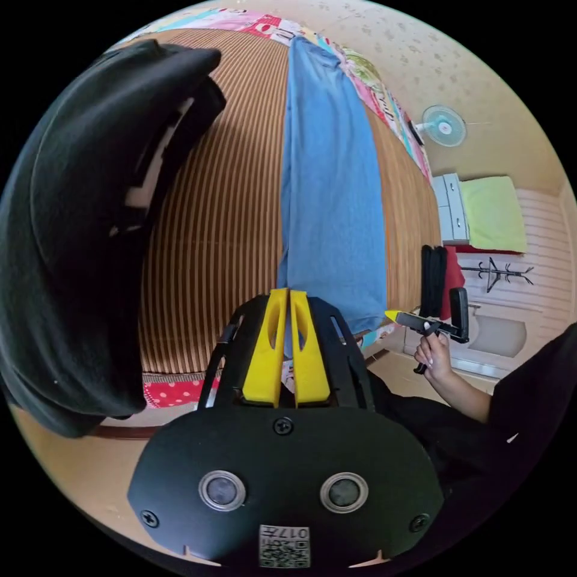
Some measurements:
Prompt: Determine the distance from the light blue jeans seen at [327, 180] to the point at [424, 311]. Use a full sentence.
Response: The vector from the light blue jeans seen at [327, 180] to the point at [424, 311] has a length of 825 mm.

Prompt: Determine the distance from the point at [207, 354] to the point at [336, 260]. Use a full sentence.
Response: The vector from the point at [207, 354] to the point at [336, 260] has a length of 274 mm.

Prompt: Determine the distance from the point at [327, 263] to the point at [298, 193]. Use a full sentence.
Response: The vector from the point at [327, 263] to the point at [298, 193] has a length of 134 mm.

